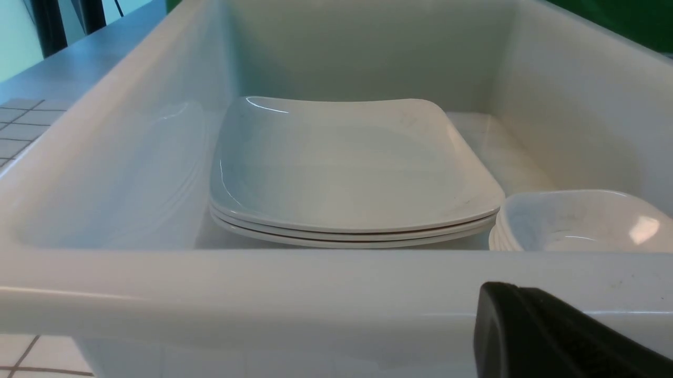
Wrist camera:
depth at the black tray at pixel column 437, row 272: Not in this picture.
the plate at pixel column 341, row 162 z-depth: 45.4 cm.
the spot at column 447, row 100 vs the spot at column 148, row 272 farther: The spot at column 447, row 100.
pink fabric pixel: Not visible.
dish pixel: column 579, row 221
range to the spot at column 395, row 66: 58.4 cm.
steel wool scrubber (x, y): No steel wool scrubber in this image.
